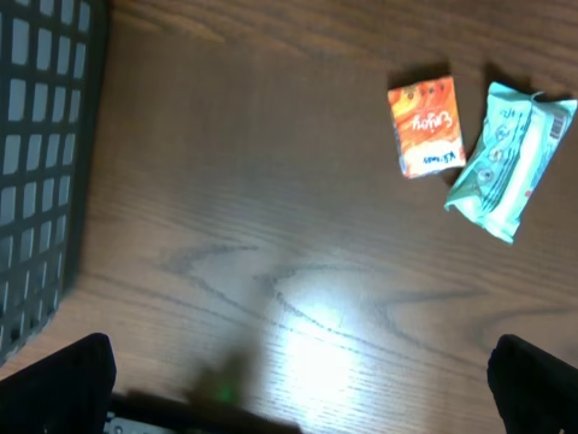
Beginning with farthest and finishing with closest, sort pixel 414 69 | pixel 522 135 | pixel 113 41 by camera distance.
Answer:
pixel 113 41, pixel 414 69, pixel 522 135

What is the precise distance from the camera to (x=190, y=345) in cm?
41.4

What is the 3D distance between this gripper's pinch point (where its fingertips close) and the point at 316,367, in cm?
33.0

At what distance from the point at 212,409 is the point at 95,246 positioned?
21.4 cm

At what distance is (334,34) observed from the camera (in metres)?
0.341

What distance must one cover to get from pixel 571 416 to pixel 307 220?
31.1 cm

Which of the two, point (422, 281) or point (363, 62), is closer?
point (363, 62)

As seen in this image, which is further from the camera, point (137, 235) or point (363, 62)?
point (137, 235)

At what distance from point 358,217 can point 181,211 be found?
0.172 meters

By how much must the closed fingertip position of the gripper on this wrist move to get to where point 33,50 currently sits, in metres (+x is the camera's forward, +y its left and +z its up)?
(0.169, 0.173, 0.145)

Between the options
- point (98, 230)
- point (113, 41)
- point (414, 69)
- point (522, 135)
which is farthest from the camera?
point (98, 230)

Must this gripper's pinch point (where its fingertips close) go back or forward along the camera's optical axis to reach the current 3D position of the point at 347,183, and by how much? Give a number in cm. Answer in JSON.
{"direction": "forward", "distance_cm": 26.8}

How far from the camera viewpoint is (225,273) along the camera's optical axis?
0.394m

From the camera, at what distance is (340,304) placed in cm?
38.6

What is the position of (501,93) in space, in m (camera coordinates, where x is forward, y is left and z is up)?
(0.325, -0.181, 0.105)

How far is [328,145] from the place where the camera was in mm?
359

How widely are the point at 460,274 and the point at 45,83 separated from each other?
0.379 meters

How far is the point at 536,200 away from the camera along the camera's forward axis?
0.345m

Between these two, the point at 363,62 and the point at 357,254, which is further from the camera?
the point at 357,254

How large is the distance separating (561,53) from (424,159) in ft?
0.496

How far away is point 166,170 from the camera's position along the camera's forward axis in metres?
0.382

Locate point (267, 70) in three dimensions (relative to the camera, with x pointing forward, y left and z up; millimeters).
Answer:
(353, 19, 132)

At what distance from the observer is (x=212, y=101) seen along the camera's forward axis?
0.364 m

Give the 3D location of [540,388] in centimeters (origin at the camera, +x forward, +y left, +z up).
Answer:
(7.4, -4.9, -3.4)

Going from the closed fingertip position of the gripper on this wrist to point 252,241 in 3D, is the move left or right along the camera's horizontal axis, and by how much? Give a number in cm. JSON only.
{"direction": "left", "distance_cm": 3.7}

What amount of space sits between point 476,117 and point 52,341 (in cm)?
49.1

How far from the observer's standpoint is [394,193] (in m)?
0.360
